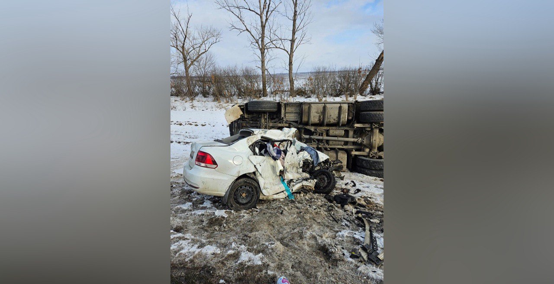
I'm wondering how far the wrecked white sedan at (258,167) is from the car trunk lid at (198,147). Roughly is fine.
4 feet
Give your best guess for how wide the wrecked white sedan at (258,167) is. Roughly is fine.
5 feet
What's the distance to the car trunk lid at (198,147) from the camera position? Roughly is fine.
15 feet
